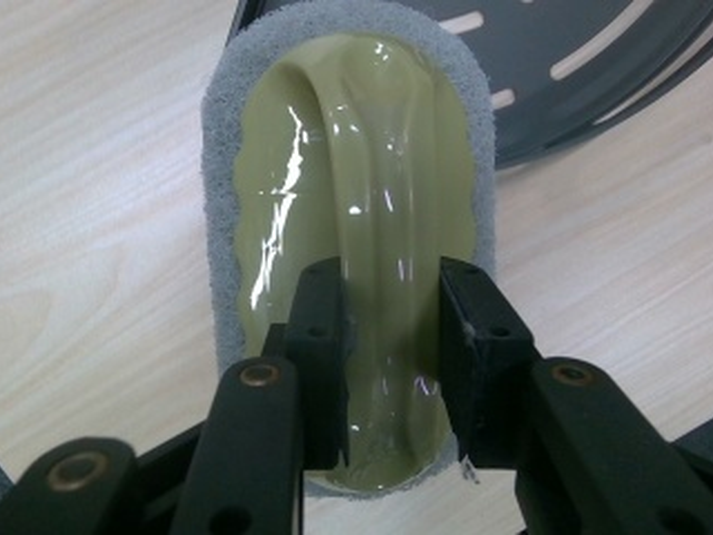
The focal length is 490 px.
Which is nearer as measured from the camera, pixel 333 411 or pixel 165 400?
pixel 333 411

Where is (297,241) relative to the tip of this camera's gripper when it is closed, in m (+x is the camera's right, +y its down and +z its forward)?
(-0.020, -0.014, 0.000)

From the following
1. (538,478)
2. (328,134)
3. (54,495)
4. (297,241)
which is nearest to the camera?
(54,495)

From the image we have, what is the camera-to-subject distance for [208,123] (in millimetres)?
129

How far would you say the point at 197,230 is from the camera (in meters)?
0.235

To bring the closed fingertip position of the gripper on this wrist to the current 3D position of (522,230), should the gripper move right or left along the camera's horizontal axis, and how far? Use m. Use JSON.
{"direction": "right", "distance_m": 0.081}

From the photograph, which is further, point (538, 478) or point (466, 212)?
point (466, 212)

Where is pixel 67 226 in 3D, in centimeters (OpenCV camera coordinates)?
(-13.8, -2.0, 22.7)

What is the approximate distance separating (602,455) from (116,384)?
0.242 m

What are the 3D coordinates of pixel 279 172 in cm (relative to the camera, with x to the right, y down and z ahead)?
(-1.8, -2.2, 11.1)

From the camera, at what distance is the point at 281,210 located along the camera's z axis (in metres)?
0.113

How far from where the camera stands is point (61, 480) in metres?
0.054

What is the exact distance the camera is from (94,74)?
21.8cm

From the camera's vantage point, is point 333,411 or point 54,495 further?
point 333,411

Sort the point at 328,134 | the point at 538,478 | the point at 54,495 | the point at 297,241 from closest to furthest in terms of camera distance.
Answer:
1. the point at 54,495
2. the point at 538,478
3. the point at 328,134
4. the point at 297,241

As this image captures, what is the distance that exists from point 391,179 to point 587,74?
0.208m

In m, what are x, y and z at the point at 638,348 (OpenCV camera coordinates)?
(0.161, 0.047, 0.280)

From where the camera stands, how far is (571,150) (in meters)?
0.255

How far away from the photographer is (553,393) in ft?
0.224

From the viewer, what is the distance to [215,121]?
128mm

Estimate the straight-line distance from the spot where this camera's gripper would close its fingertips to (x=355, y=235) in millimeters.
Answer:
25

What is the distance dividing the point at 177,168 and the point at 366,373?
0.173 meters

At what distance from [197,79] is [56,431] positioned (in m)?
0.190

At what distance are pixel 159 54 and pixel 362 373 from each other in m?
0.195

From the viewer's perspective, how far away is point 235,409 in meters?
0.063

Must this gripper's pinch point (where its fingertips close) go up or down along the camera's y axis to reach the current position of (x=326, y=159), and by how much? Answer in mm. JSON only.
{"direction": "up", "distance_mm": 31}

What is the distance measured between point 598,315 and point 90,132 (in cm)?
27.9
